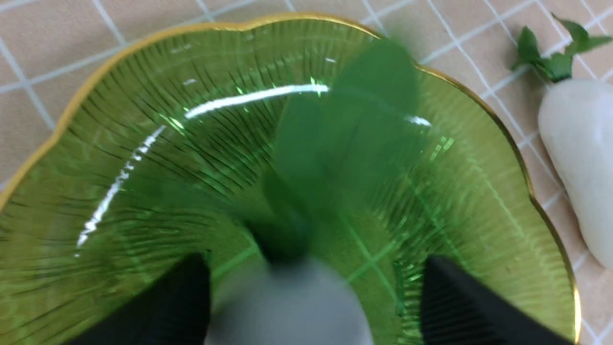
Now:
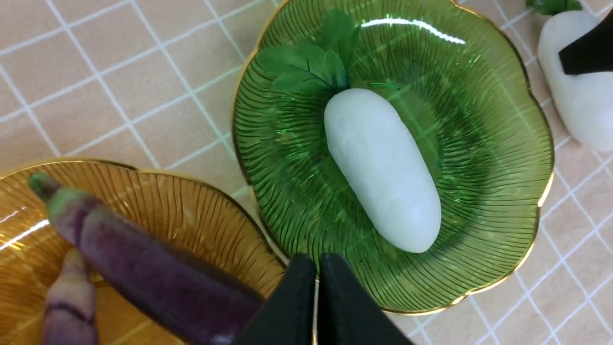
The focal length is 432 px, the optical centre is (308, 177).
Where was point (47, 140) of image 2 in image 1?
out of view
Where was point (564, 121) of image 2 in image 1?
[582, 231]
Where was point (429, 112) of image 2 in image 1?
[380, 225]
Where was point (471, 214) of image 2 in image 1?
out of view
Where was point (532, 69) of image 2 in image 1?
[529, 154]
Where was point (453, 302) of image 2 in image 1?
out of view
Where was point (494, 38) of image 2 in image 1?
[475, 115]
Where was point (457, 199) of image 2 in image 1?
out of view
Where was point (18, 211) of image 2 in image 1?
out of view
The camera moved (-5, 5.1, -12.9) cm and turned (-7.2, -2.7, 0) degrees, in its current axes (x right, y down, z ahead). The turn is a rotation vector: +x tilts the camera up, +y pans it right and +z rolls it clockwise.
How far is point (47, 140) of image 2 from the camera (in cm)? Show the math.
In image 1: out of view, so can't triangulate
Depth by eye ≈ 26.8 cm
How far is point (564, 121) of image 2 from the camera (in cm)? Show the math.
In image 1: (582, 231)
Lens distortion: small
Corrected for the turn = (582, 231) rotated by (7.2, 2.7, 0) degrees = (609, 177)
Shift in y = 177 - 121 = 56 px
Pixels from centre = 177 - 177 = 0 px
Depth = (focal length × move down - pixels from centre × move ahead) / shift = (432 × 5.1 - 0 × (-12.9)) / 56 = (2203.2 - 0) / 56 = 2203.2 / 56 = 39.3 cm
